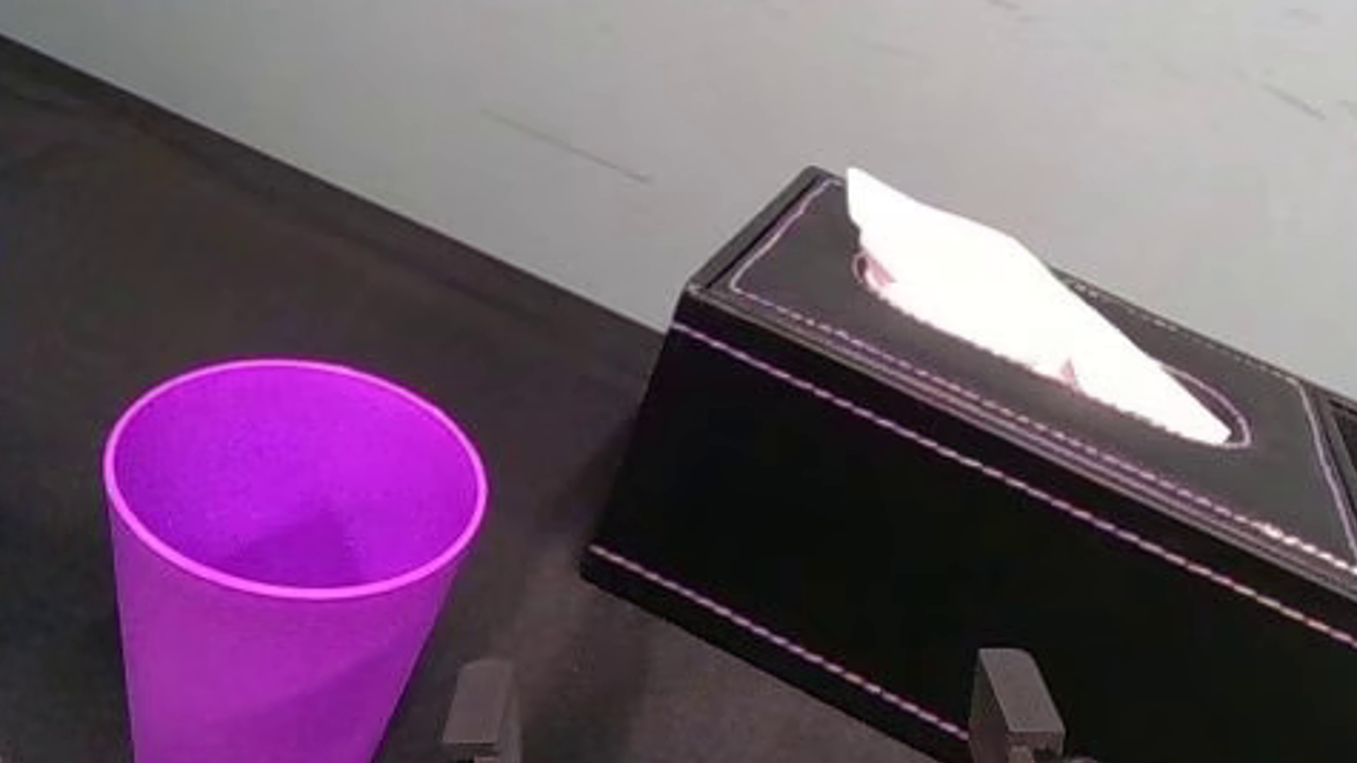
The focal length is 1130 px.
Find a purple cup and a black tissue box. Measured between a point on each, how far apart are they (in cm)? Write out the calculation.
Purple cup: at (298, 501), depth ≈ 23.3 cm
Black tissue box: at (1312, 612), depth ≈ 24.6 cm
Difference in the image plane ≈ 22.0 cm
Depth difference = 24.6 - 23.3 = 1.3 cm
Distance = √(difference in the image plane² + depth difference²) = √(22.0² + 1.3²) = 22.0 cm
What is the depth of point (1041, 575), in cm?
26.5
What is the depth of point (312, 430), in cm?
22.6
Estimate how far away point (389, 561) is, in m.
0.234
